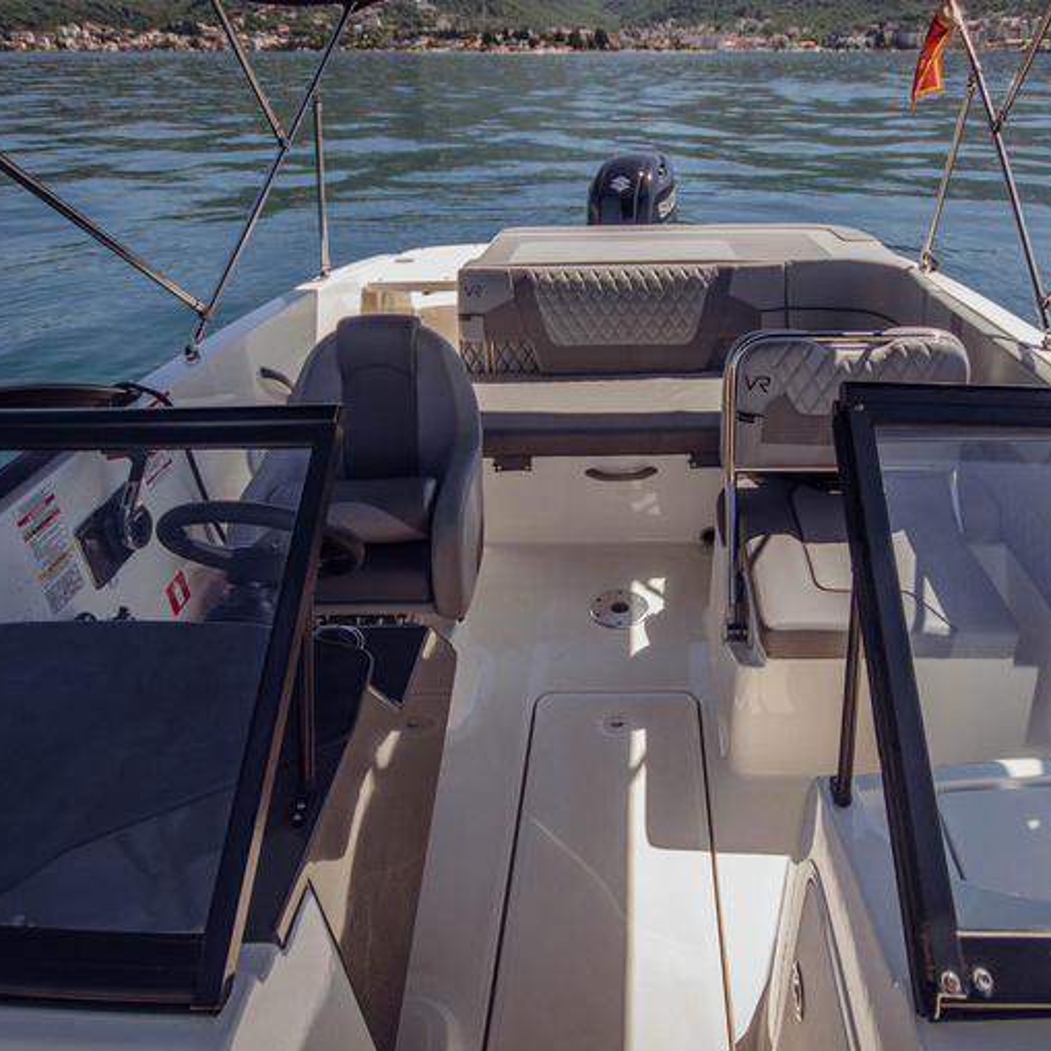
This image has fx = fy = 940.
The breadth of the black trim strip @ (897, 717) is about 4.4 centimeters.
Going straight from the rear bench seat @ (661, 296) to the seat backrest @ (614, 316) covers 17.0 centimeters.
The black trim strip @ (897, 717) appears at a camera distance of 94.4 centimeters.
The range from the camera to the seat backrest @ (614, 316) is 312.2 centimeters.
